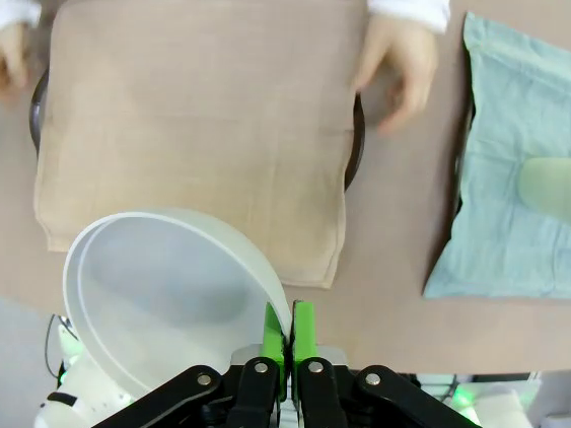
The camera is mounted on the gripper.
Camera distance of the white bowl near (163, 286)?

0.170 m.

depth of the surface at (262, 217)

0.430 m.

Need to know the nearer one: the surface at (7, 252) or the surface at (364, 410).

The surface at (364, 410).

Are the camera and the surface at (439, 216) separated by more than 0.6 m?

No.

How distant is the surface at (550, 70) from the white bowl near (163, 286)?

0.507 m.

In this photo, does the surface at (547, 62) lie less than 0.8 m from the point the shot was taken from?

Yes.

